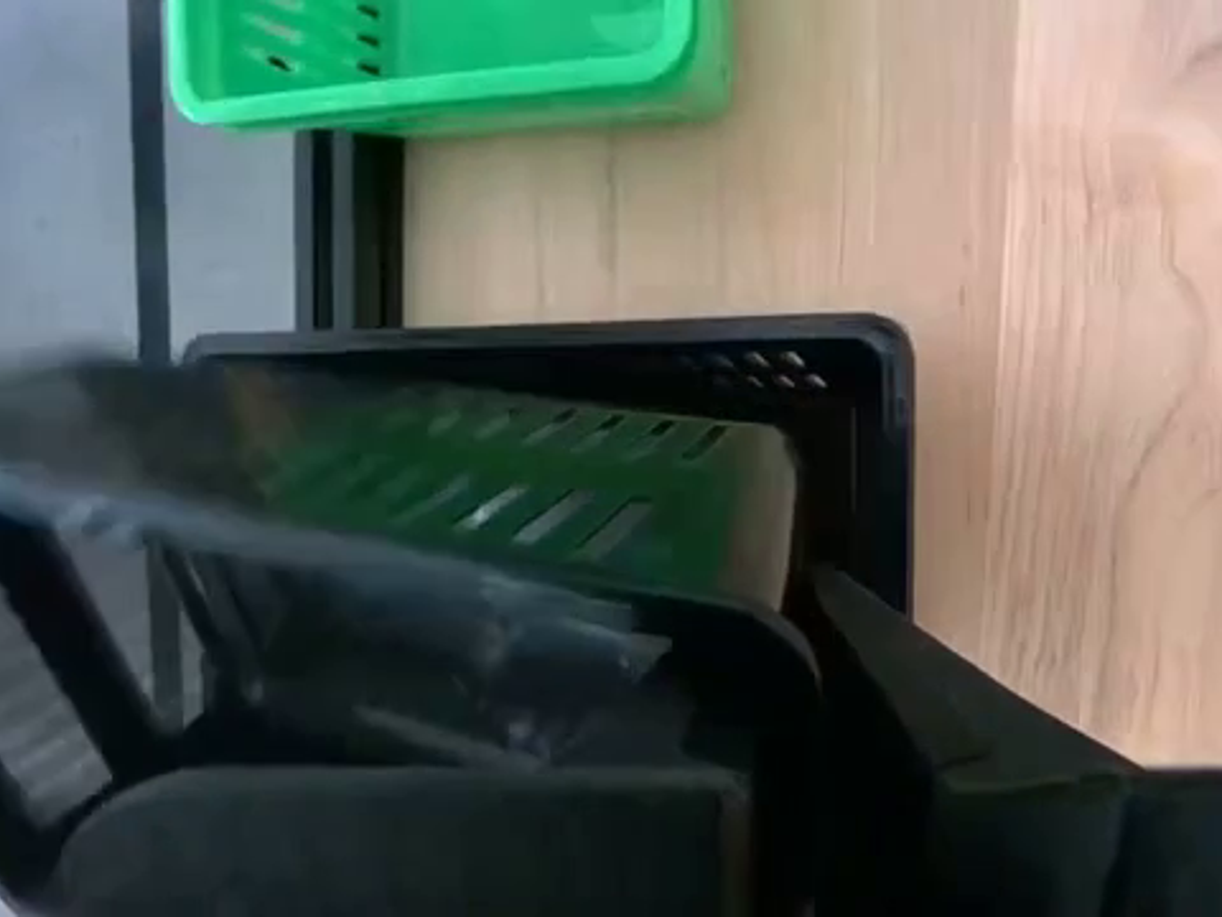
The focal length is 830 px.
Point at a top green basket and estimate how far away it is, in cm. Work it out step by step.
Position in the image: (245, 42)
Edge pixels: (169, 67), (729, 67)
Apparent size = 729 - 169 = 560 px
True size ≈ 11.0 cm
Distance from the camera = focal length × true size / apparent size = 830 × 11.0 / 560 = 16.3 cm
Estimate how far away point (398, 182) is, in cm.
21.7
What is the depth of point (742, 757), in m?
0.06
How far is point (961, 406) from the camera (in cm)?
18.0
